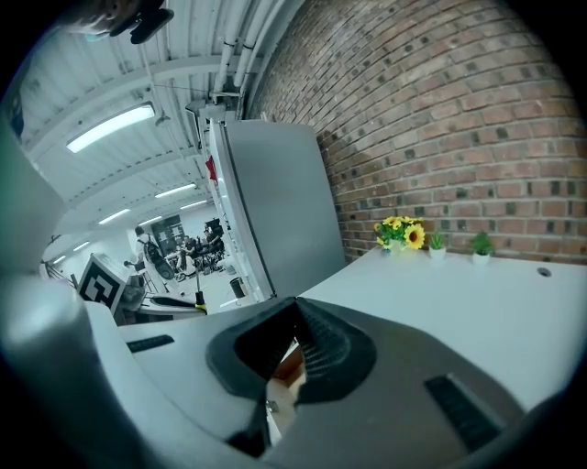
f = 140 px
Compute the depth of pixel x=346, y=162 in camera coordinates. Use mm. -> I'd estimate 675 mm.
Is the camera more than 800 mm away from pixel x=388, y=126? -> nope
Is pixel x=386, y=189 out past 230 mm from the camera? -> yep
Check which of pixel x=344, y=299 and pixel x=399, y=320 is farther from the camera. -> Pixel x=344, y=299 is the farther one.
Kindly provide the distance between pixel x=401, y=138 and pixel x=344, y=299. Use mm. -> I get 636 mm.
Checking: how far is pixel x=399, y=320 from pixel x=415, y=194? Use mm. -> Just about 472 mm.
